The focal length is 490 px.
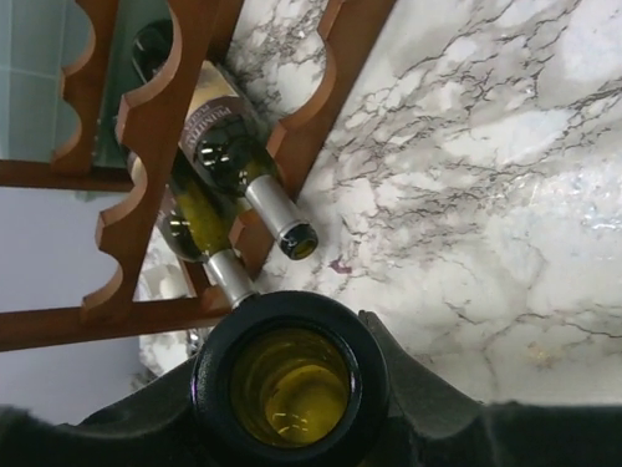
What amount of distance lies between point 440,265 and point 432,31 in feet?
0.471

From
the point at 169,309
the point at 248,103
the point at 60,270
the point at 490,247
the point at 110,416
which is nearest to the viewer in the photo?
the point at 110,416

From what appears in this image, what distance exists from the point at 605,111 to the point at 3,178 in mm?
540

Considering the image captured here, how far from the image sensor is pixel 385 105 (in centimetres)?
33.5

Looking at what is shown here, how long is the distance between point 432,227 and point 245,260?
8.06 inches

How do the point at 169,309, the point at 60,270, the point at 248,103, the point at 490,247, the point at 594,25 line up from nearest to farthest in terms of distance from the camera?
the point at 594,25, the point at 490,247, the point at 248,103, the point at 169,309, the point at 60,270

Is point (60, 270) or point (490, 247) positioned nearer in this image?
point (490, 247)

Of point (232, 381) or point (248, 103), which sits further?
point (248, 103)

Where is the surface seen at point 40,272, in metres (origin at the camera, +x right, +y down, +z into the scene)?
(-0.408, 0.059, 0.745)

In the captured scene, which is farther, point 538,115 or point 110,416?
point 538,115

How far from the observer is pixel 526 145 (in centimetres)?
24.9

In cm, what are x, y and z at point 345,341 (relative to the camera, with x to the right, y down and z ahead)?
(0.6, 1.8, 8.1)

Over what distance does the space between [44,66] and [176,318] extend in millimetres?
294

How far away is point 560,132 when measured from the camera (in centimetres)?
23.5

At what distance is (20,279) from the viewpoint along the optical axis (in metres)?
0.732

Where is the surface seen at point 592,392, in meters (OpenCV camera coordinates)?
(0.133, 0.075, 0.220)

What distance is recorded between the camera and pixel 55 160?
532 mm

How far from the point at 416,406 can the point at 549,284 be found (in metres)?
0.193

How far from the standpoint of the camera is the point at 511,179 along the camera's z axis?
256 mm

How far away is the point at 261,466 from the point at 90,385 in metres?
0.830

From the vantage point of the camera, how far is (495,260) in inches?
10.38

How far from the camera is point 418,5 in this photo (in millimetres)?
311

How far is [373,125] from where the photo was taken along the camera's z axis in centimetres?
34.4
